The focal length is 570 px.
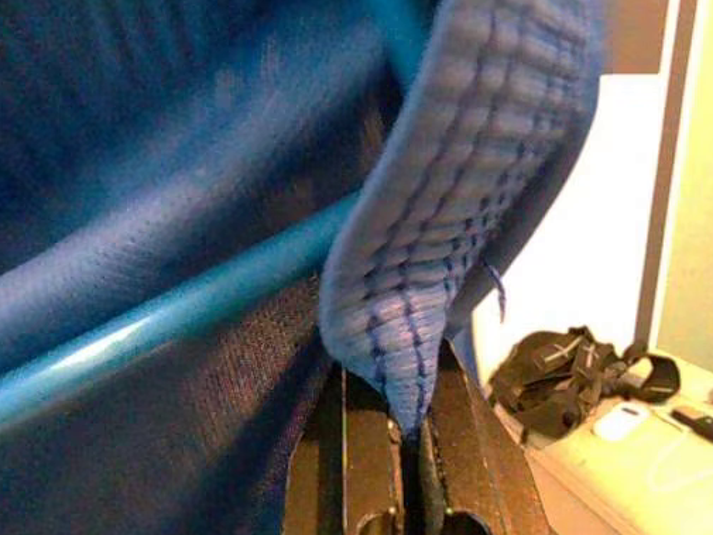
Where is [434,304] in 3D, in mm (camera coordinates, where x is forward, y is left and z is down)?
(75, -10, 5)

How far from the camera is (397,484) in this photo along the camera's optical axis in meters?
0.07

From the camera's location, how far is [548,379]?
99.2cm

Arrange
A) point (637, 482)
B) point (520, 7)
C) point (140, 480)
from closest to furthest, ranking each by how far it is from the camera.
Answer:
1. point (520, 7)
2. point (140, 480)
3. point (637, 482)

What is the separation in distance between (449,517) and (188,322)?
4.1cm

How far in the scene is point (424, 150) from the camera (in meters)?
0.06

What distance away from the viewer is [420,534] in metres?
0.07

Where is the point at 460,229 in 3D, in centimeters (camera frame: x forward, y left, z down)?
(7.5, -1.4, -0.5)

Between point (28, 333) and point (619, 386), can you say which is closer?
point (28, 333)

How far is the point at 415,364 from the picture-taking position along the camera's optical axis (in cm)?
7.4

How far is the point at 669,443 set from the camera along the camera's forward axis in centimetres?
94.3

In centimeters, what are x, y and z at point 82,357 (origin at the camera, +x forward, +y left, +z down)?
(7.1, 3.5, 1.1)

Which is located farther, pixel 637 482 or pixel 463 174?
pixel 637 482

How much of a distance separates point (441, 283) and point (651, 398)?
1102 millimetres

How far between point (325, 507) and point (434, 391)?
2.0 centimetres

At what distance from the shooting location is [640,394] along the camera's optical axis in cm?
103.0

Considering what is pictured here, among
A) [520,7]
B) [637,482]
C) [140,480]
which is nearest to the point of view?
[520,7]

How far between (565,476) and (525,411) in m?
0.12

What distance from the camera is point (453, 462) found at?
0.07 meters

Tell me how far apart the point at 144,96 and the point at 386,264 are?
72 mm

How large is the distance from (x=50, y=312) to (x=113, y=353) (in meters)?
0.01

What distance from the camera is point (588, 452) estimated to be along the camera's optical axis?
0.94 m
